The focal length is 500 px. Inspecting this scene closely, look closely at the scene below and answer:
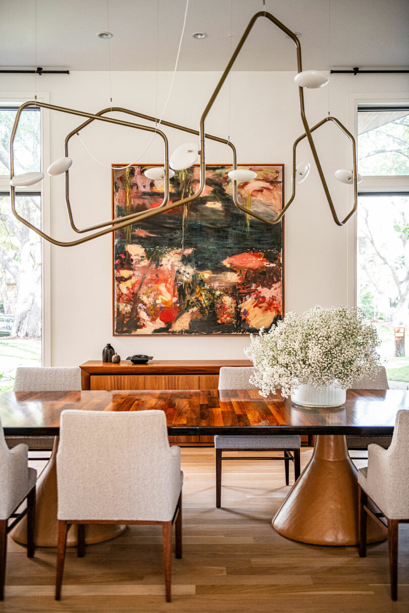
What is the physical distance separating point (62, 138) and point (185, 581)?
14.2 ft

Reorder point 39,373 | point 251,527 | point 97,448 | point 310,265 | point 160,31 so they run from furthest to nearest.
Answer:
point 310,265, point 160,31, point 39,373, point 251,527, point 97,448

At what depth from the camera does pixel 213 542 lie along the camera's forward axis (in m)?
2.72

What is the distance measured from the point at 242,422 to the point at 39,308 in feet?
11.3

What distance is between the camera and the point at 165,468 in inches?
83.4

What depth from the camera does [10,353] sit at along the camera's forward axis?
5.28m

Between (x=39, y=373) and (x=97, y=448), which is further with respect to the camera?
(x=39, y=373)

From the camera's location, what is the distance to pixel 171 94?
201 inches

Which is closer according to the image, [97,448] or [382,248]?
[97,448]

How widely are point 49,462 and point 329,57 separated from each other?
14.7ft

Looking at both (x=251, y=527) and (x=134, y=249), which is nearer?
(x=251, y=527)

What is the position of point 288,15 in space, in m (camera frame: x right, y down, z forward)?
(0.71, -2.46, 4.19)

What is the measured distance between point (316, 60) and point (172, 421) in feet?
13.6

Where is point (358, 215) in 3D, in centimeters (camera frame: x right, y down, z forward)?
(163, -97, 525)

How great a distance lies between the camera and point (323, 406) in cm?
275

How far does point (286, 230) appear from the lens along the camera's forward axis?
16.9 feet

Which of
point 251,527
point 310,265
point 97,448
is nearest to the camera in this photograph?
point 97,448

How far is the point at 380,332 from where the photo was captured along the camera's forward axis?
5305 millimetres

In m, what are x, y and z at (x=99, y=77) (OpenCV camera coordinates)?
(-1.09, -2.36, 5.11)

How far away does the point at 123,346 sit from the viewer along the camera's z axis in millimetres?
5121

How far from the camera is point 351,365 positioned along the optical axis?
8.44 feet

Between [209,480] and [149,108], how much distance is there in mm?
3662

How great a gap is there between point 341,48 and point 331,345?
3.50 m
